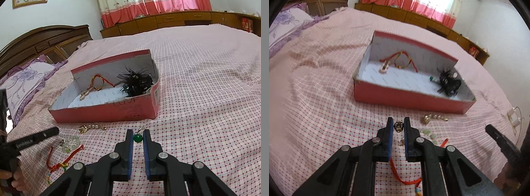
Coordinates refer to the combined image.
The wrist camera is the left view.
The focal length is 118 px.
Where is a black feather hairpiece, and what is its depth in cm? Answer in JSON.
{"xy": [137, 83], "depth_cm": 25.2}
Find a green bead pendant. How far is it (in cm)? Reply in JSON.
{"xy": [138, 138], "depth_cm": 12.0}
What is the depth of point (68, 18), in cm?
116.0
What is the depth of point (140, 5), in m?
1.742
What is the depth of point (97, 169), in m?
0.060
